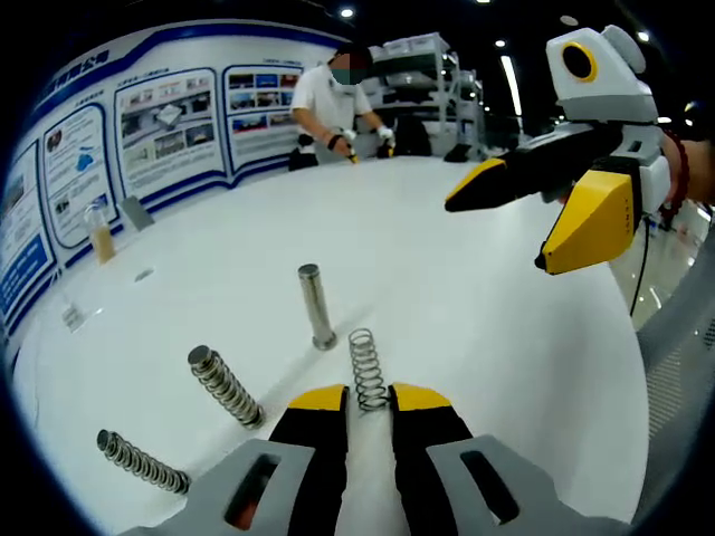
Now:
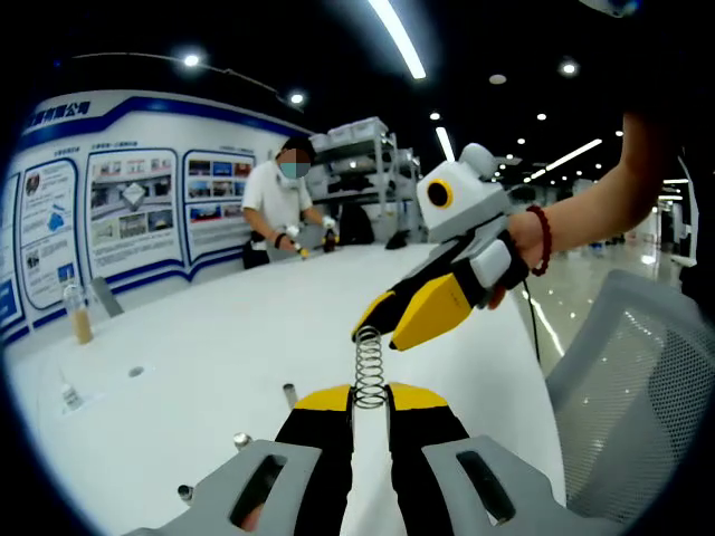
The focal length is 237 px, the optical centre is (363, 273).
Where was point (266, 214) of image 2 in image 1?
[318, 116]
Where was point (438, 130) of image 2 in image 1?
[503, 58]
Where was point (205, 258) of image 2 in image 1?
[249, 167]
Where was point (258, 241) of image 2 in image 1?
[306, 145]
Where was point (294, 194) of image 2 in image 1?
[348, 99]
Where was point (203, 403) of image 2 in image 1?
[203, 304]
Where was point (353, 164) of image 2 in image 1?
[410, 79]
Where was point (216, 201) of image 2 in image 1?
[261, 111]
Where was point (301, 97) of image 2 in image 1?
[351, 11]
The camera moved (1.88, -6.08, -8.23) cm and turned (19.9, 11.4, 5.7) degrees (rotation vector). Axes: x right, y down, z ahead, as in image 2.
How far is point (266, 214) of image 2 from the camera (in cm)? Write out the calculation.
In image 1: (318, 116)
Lens distortion: too large to triangulate
Depth by eye ≈ 136.1 cm
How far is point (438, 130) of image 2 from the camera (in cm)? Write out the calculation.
In image 1: (503, 58)
Lens distortion: too large to triangulate
Depth by eye ≈ 390.7 cm
